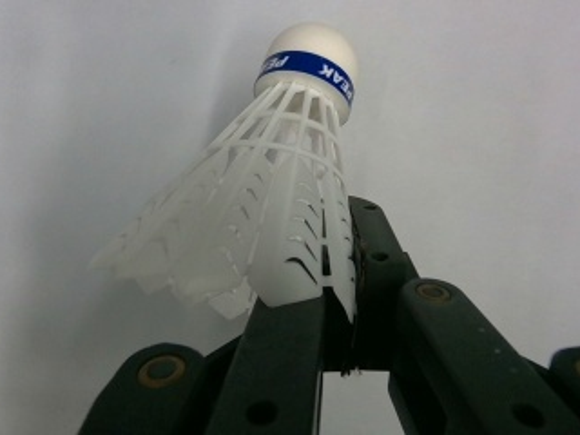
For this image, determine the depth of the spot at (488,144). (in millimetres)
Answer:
156 mm
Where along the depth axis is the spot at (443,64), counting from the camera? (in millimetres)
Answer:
153 mm
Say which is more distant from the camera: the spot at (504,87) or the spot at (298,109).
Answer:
the spot at (504,87)
